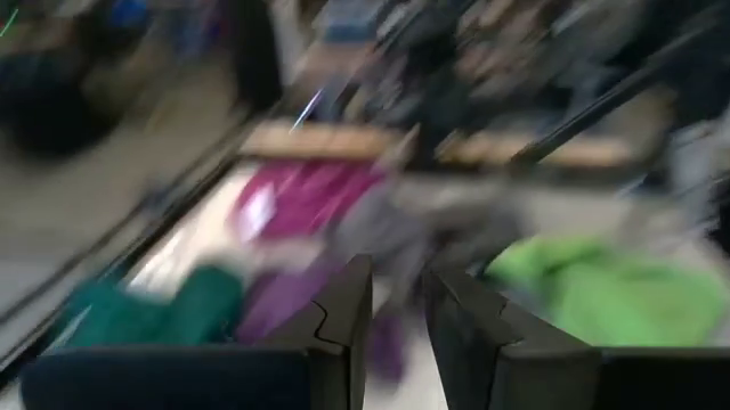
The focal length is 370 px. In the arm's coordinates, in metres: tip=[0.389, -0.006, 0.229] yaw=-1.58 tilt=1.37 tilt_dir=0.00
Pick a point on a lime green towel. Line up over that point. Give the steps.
Lime green towel: pixel (624, 300)
Going straight down, the gripper lands: below the picture
Offset right in the picture ≈ 0.236 m
Offset up in the picture ≈ 0.180 m
Picture right, in the arm's axes = (cos(yaw), sin(yaw)) = (cos(-1.58), sin(-1.58)) = (-0.009, -1.000)
Picture up, in the arm's axes = (-sin(yaw), cos(yaw)) = (1.000, -0.009)
Move = offset right × picture right + offset up × picture up = 0.236 × (-0.009, -1.000) + 0.180 × (1.000, -0.009) = (0.178, -0.238) m
Target = tip + move = (0.389, -0.006) + (0.178, -0.238) = (0.567, -0.244) m
Distance to move = √(0.178² + (-0.238)²) = 0.297 m
Lined up before the move (within 0.02 m)? 0.297 ≥ 0.02, so no
